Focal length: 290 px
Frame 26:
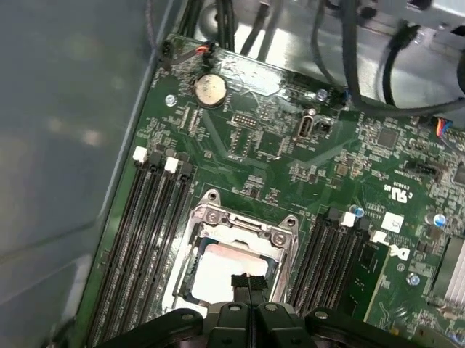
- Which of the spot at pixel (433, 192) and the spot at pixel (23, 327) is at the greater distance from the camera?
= spot at pixel (433, 192)
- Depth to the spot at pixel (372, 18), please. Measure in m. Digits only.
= 0.207
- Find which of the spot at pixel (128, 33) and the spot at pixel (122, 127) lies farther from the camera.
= spot at pixel (122, 127)
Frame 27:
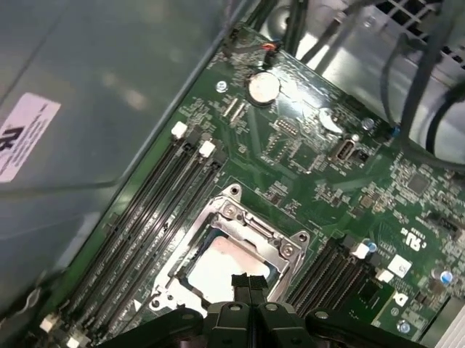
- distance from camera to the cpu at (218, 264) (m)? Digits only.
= 0.189
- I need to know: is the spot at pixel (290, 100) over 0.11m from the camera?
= Yes.
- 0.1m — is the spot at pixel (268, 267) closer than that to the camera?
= No.
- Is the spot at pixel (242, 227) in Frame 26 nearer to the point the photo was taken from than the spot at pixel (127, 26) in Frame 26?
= No.
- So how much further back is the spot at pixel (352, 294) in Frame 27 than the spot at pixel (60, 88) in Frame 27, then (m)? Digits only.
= 0.104
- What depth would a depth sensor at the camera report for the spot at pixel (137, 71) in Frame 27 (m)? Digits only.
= 0.124
